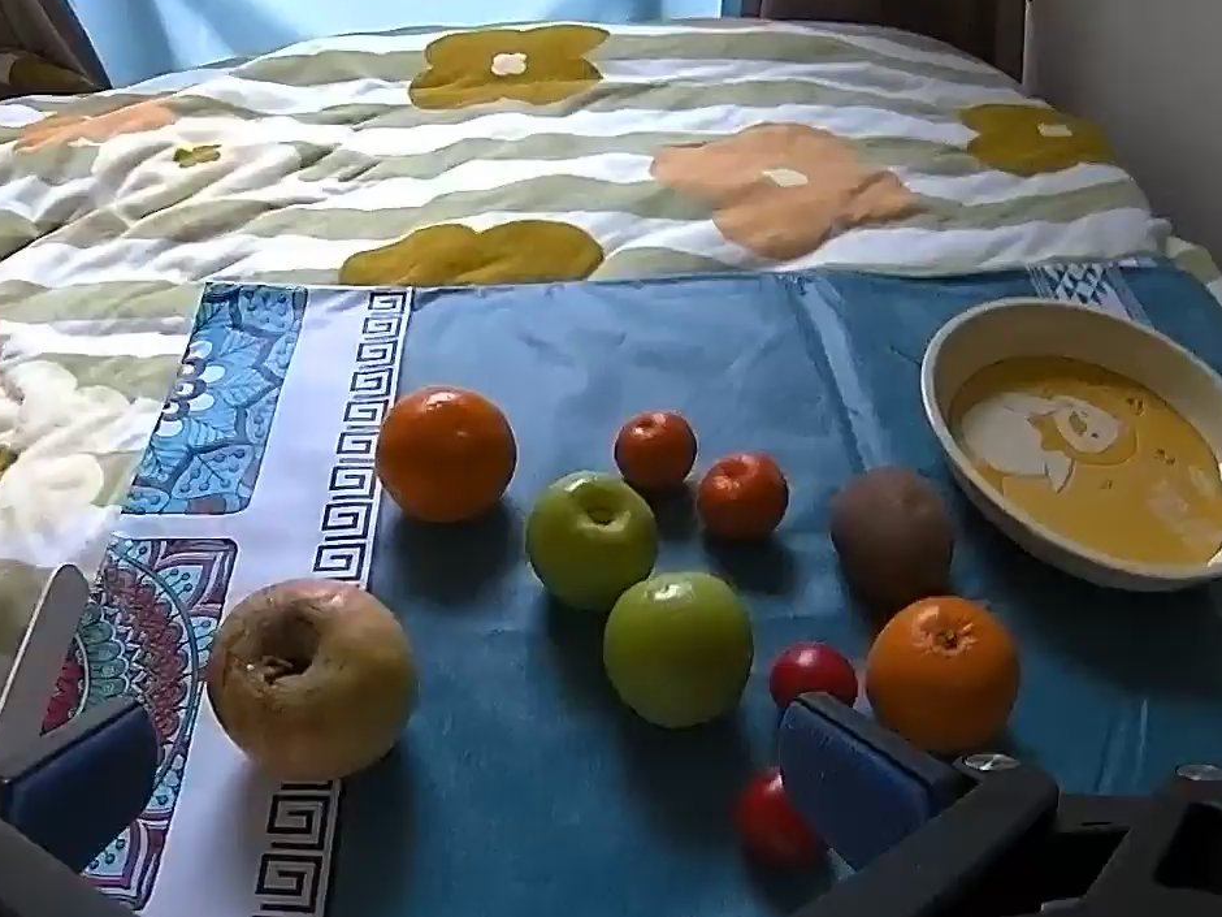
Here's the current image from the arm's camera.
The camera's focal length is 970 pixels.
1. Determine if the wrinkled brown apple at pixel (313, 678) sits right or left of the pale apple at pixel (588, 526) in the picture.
left
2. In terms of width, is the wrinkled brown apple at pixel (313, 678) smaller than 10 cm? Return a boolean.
true
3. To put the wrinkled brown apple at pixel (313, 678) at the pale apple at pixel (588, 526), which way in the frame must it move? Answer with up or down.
up
